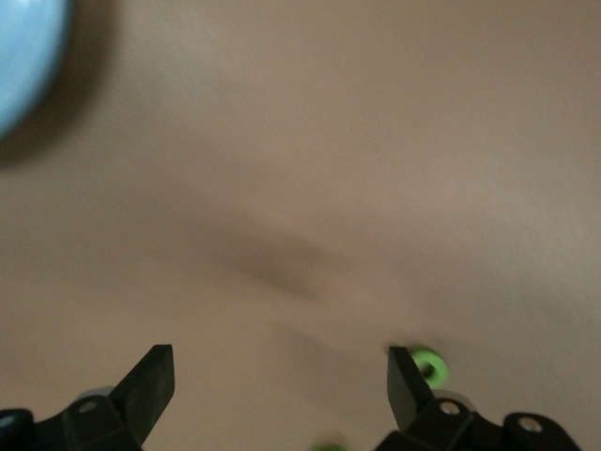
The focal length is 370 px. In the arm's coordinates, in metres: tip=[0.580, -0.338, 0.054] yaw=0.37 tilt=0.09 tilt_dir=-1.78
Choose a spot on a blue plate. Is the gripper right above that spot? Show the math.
Blue plate: at (34, 25)
Going straight down, the gripper lands at: (291, 315)
Error right in the picture ≈ -0.124 m
Error up in the picture ≈ 0.162 m
Picture right, in the arm's axes = (cos(yaw), sin(yaw)) = (cos(0.37), sin(0.37)) = (0.932, 0.362)
Picture up, in the arm's axes = (-sin(yaw), cos(yaw)) = (-0.362, 0.932)
Move = error right × picture right + error up × picture up = -0.124 × (0.932, 0.362) + 0.162 × (-0.362, 0.932) = (-0.174, 0.106) m
New position = tip + move = (0.580, -0.338) + (-0.174, 0.106) = (0.406, -0.232) m
Distance to move = √((-0.174)² + 0.106²) = 0.204 m
Lined up (within 0.02 m)? 0.204 ≥ 0.02, so no
